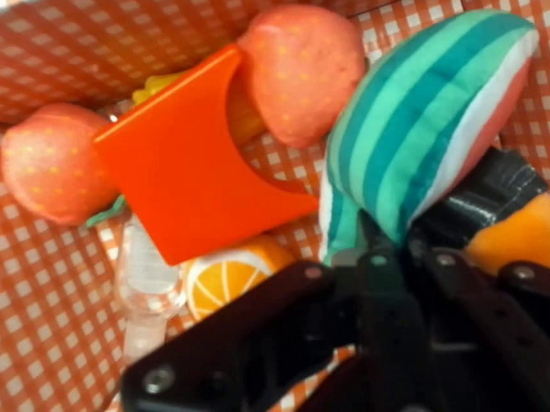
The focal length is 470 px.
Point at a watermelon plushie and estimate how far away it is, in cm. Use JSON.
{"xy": [423, 118], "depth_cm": 13.3}
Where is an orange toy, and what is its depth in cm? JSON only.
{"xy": [522, 236], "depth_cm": 14.9}
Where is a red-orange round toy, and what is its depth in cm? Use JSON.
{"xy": [301, 73], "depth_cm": 18.6}
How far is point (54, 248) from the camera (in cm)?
22.0
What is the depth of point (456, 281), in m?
0.117
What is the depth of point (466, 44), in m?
0.139
